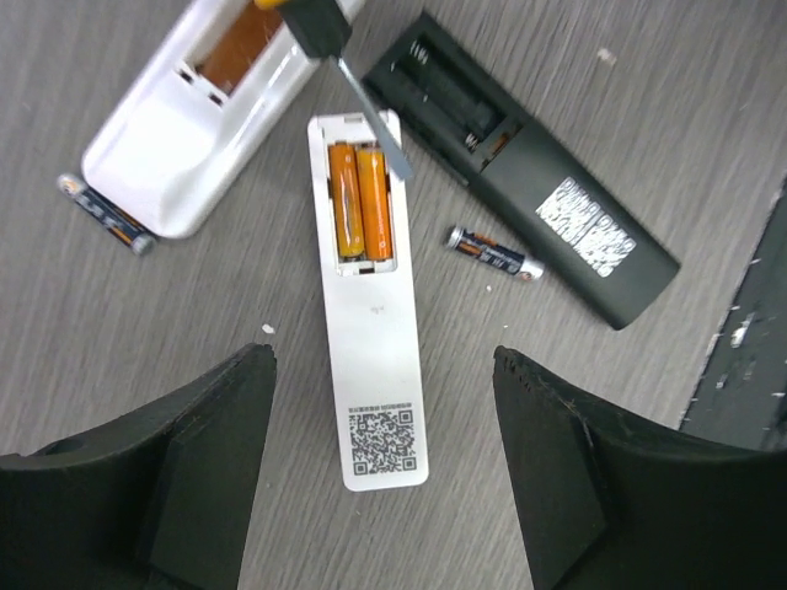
Operator: Is there more horizontal room between the white casing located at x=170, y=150 and the right edge of the photo than between it and the left edge?
a. yes
b. no
Robot: a.
Operator: If a tool sweeps the white casing rightward in the camera image, does the white casing get closer to the orange battery located at x=373, y=183?
a. yes
b. no
Robot: a.
